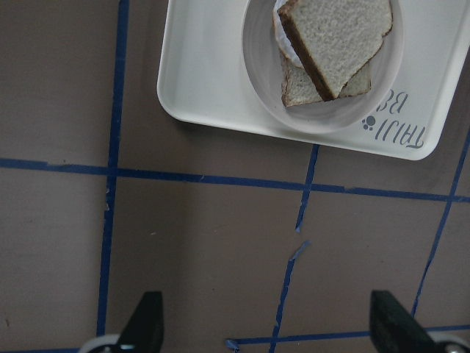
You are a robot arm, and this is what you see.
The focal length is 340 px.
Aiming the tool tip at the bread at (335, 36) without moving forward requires 0.088 metres to the right and 0.181 metres up.
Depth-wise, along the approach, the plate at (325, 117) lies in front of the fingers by 0.270 metres.
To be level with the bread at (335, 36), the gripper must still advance 0.217 metres.
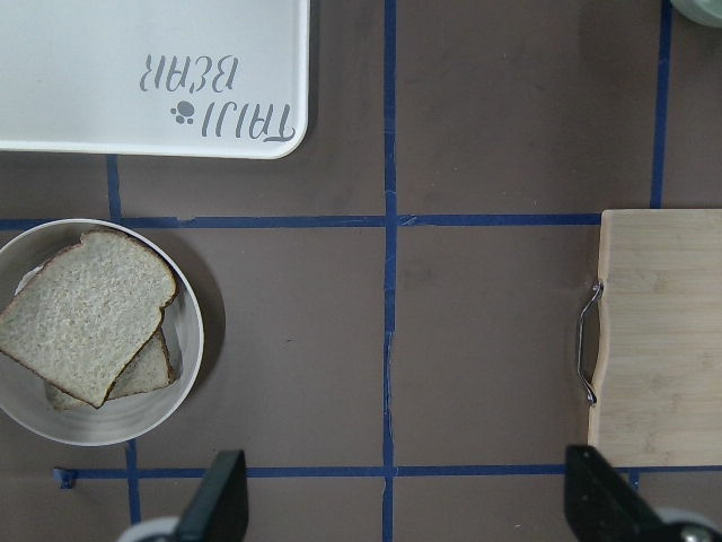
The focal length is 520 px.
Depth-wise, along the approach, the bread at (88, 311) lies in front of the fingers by 0.277 metres.
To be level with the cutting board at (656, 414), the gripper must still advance 0.310 metres.
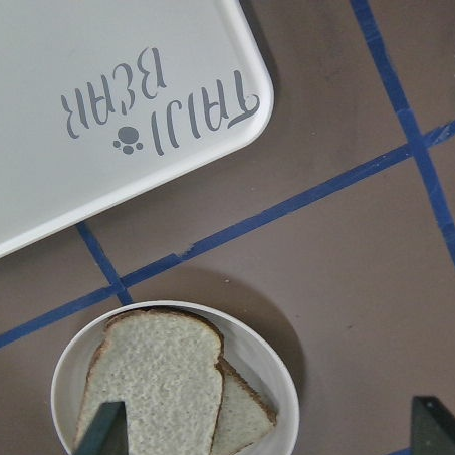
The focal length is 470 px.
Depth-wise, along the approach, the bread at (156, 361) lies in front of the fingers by 0.184 metres.
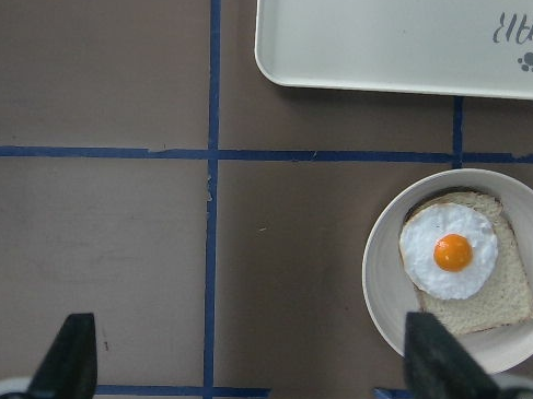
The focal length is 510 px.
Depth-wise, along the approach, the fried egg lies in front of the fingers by 0.308 metres.
